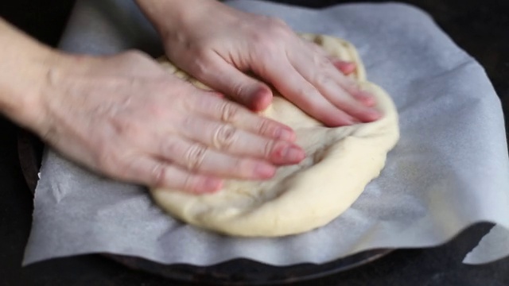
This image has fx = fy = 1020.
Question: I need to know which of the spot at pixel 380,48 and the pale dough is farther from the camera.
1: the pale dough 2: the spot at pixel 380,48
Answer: 2

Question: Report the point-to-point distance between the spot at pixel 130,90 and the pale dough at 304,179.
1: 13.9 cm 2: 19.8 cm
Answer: 1

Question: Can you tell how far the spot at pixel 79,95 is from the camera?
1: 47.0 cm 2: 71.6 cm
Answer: 2

